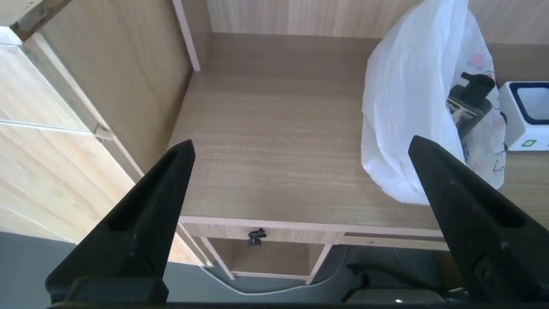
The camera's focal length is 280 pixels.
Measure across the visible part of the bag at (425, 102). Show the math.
Actual size ≈ 22.3 cm
Edge pixels: (362, 102), (499, 102)
Size in pixels = 499 − 362 = 137 px
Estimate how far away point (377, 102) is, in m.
0.418
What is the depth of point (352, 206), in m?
0.412
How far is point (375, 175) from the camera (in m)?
0.410
